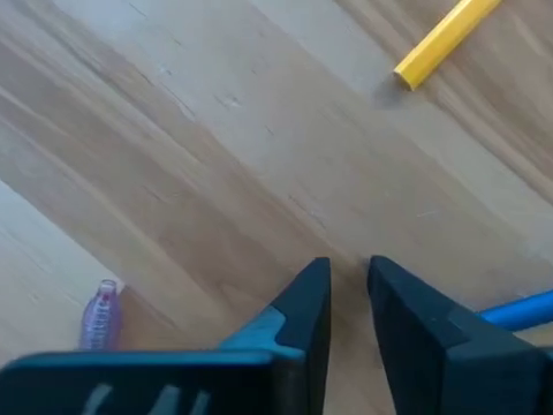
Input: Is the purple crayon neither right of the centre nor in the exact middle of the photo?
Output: yes
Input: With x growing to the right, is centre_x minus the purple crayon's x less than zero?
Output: no
